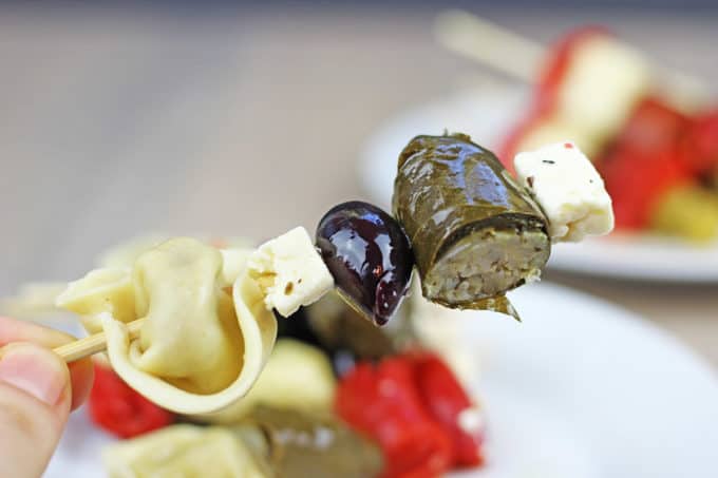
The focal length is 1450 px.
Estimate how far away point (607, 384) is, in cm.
33.8
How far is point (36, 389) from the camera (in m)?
0.24
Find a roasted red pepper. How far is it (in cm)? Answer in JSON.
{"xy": [645, 161], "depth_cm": 42.5}
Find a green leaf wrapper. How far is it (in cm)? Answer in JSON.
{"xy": [467, 223], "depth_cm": 24.2}
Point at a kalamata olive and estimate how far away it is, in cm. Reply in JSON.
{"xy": [366, 257], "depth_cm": 24.4}
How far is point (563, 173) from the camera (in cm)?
25.0
